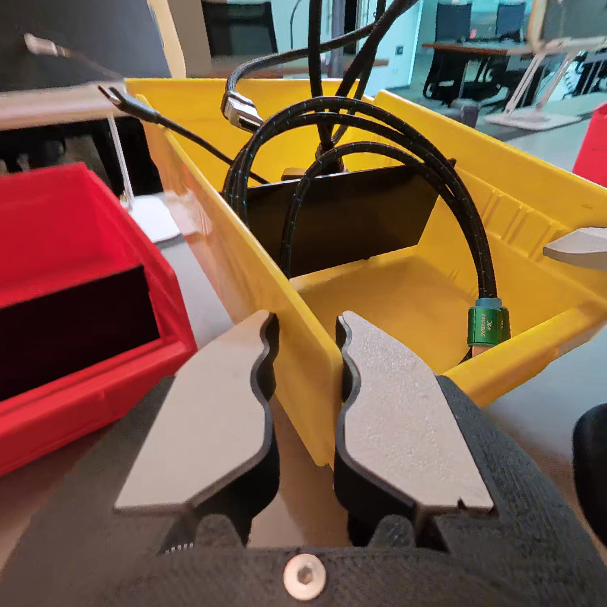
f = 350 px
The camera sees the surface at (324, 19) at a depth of 284 cm.
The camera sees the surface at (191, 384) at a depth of 9 cm.
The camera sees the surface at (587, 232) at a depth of 20 cm.
